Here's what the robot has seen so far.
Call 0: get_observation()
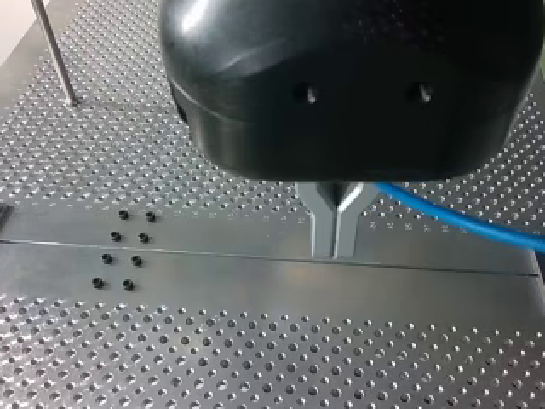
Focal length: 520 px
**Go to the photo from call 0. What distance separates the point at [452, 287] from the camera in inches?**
20.3

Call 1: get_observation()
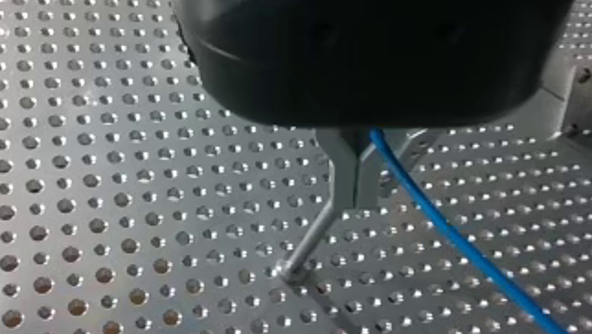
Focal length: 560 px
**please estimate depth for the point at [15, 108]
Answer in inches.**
12.8

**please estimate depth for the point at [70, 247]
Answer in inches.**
11.5

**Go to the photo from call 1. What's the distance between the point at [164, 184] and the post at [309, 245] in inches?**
3.8

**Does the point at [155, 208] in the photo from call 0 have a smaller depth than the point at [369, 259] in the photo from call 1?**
No

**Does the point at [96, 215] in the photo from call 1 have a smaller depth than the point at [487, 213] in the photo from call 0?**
Yes

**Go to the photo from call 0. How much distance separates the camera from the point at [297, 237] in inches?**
22.1

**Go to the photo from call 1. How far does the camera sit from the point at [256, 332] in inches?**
11.7

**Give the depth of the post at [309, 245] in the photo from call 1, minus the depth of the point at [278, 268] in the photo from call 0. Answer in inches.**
-9.6

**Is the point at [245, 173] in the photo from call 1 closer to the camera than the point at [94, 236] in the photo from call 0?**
Yes

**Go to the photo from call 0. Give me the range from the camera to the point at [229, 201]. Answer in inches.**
23.5

